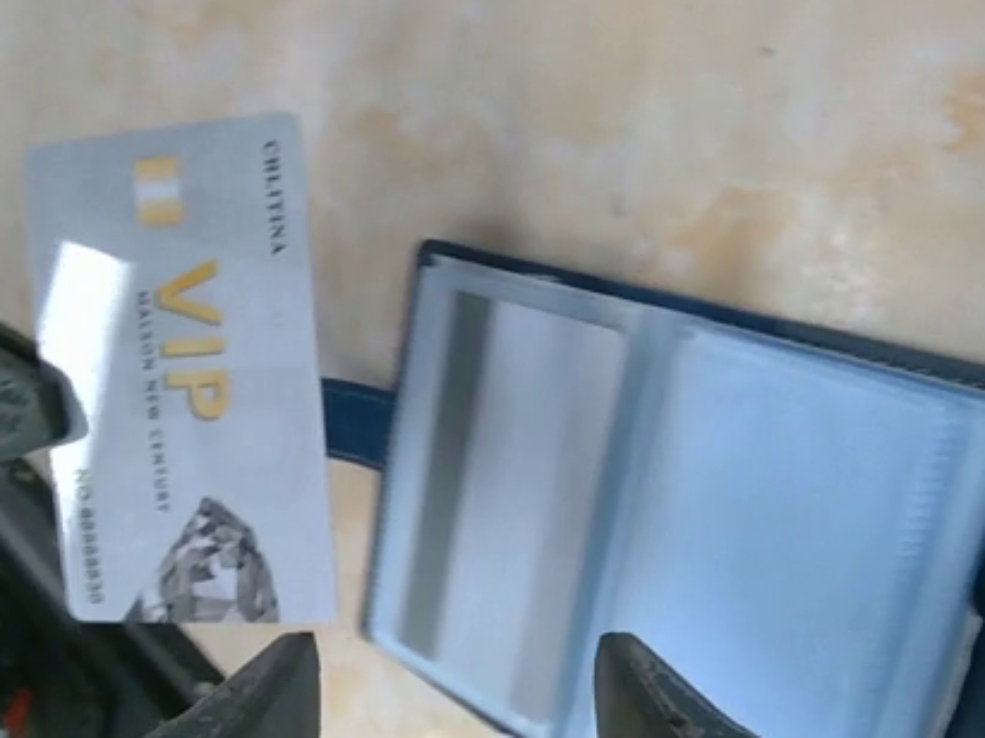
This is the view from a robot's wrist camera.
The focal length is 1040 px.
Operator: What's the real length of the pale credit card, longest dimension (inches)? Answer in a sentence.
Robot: It comes to about 3.3 in.
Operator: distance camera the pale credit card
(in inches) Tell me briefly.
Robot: Looks like 6.9 in.
